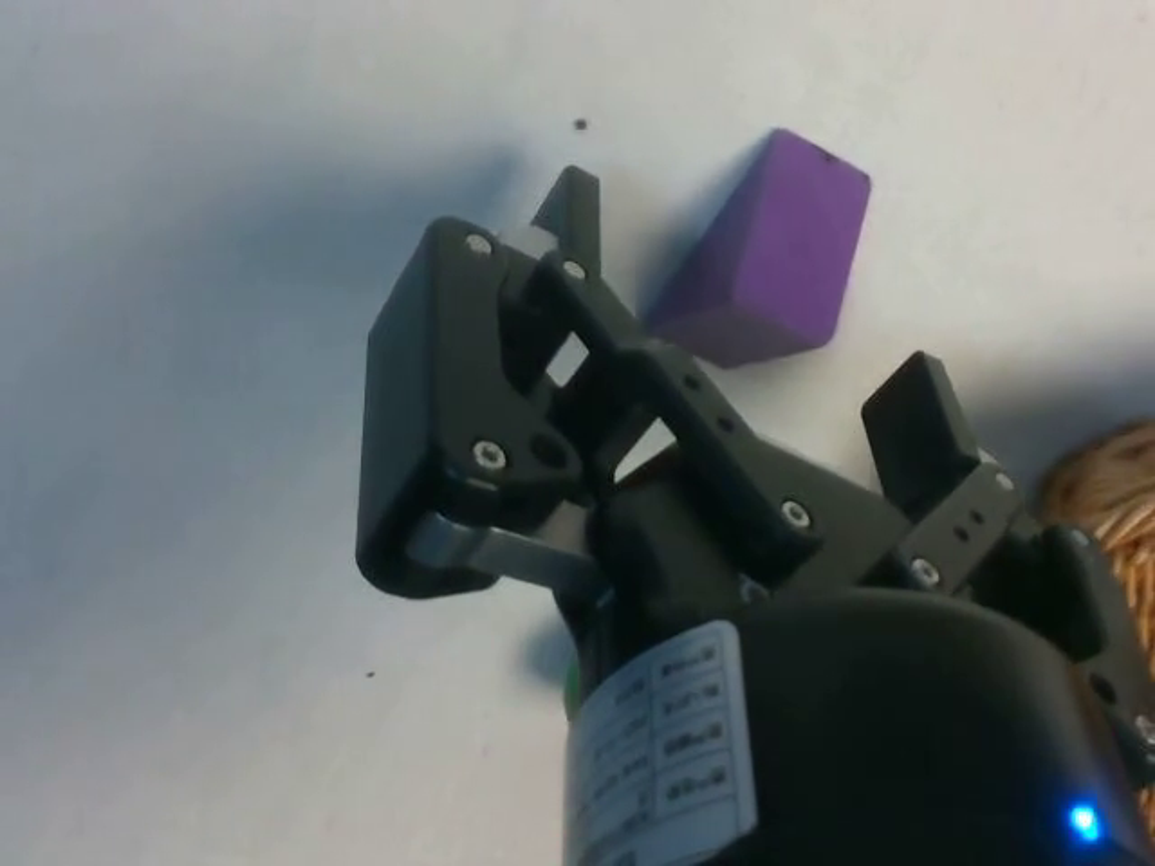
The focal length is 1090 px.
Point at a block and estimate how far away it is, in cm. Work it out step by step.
Position in the image: (766, 253)
Opposite edges: (713, 363), (846, 163)
Apparent size = sqrt((846 - 713)^2 + (363 - 163)^2) = 240 px
Real size ≈ 5.5 cm
Depth = focal length * real size / apparent size = 1090 * 5.5 / 240 = 25.0 cm
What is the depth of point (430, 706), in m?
0.34
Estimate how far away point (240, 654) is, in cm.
31.4
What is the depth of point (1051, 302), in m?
0.28
